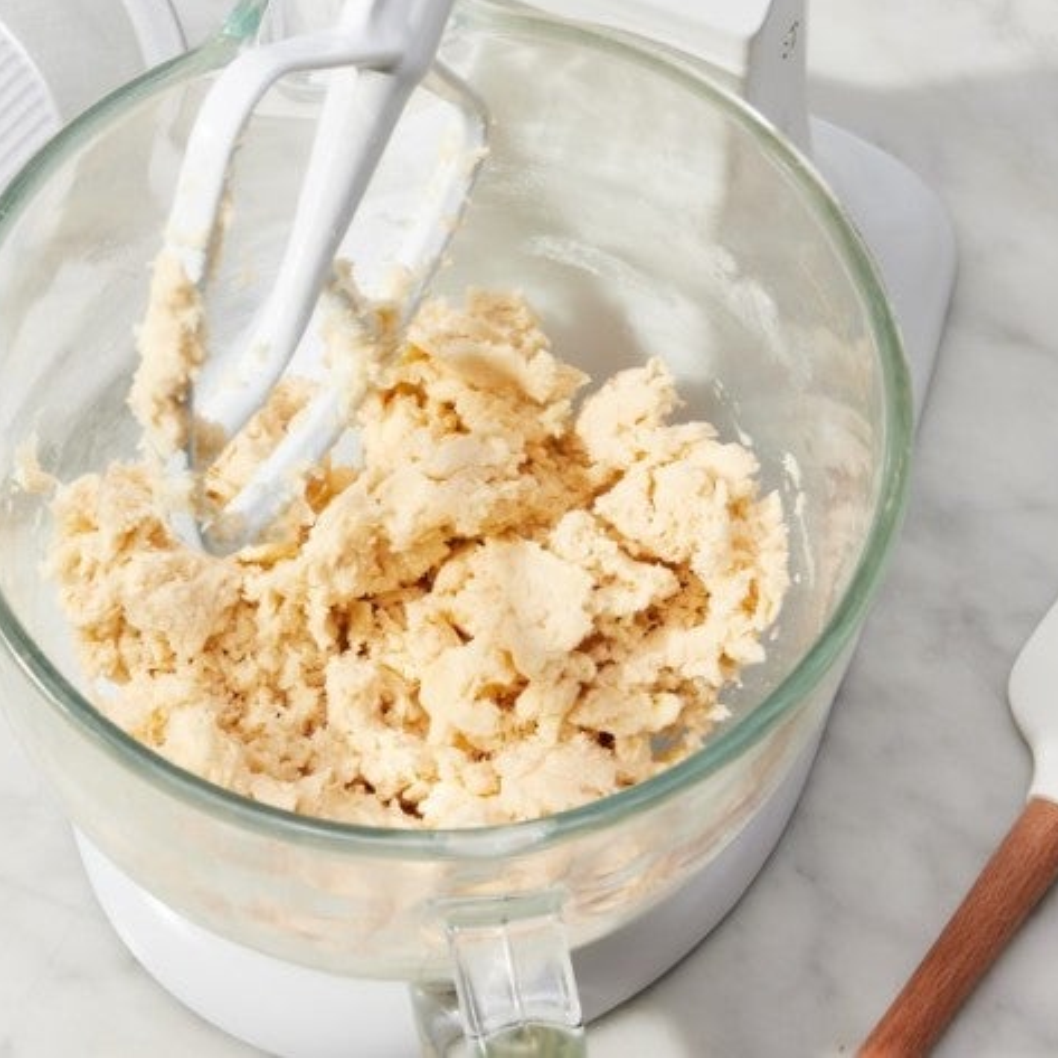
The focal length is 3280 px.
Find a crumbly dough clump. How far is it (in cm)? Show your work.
Pixel: (439, 589)
Endpoints: (83, 656), (781, 529)
Apparent size = sqrt((781 - 83)^2 + (656 - 529)^2) = 709 px
Real size ≈ 16.8 cm
Distance = focal length * real size / apparent size = 3280 * 16.8 / 709 = 77.7 cm
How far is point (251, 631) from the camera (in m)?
0.783
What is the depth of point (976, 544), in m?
0.907
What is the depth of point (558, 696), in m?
0.765
